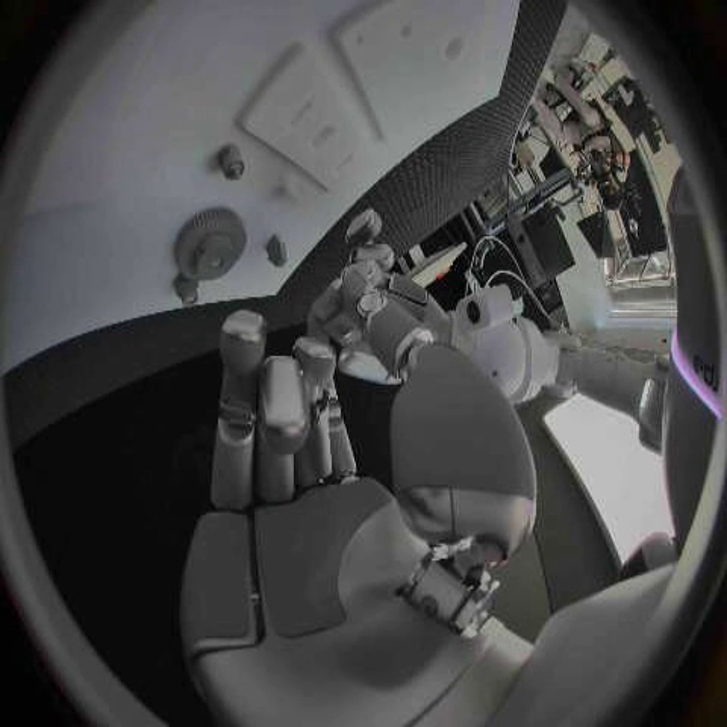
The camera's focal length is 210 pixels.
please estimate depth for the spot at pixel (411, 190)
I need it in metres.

0.269

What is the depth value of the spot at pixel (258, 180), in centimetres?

11.9

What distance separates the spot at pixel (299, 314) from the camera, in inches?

18.9

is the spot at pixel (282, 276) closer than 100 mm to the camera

Nope.

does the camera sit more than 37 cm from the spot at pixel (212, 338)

Nope.

